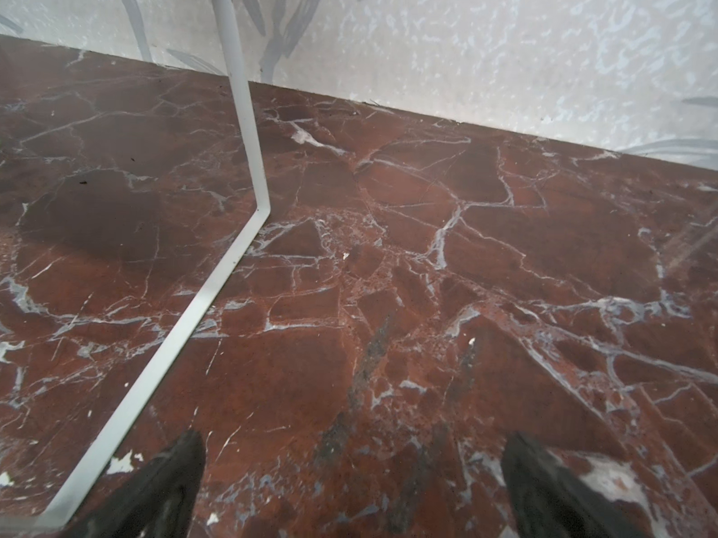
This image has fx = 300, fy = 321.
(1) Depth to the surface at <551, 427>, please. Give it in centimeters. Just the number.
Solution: 16.4
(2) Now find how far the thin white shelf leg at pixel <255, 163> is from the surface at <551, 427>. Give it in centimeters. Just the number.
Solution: 23.7
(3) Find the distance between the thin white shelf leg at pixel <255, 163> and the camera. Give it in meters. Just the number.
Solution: 0.215
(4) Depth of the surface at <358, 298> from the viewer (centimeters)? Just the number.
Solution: 20.5
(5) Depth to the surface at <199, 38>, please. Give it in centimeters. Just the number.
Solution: 42.6
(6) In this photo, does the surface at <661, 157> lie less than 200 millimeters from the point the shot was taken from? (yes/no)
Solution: No.
